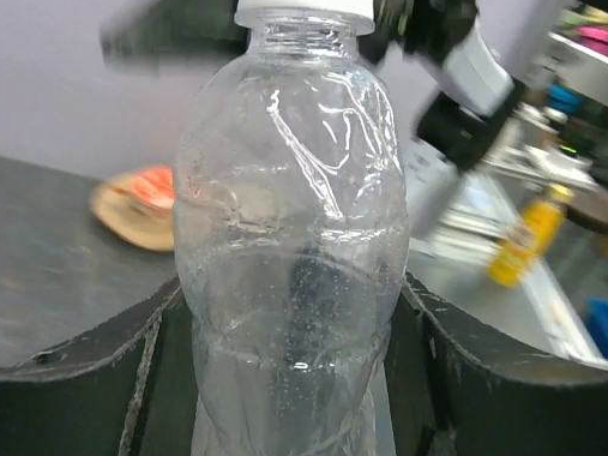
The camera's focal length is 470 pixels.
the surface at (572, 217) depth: 167.0 centimetres
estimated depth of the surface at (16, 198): 74.8 centimetres
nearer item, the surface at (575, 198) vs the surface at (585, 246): The surface at (575, 198)
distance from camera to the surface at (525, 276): 97.0 centimetres
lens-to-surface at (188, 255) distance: 10.2 centimetres
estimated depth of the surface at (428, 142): 59.3 centimetres
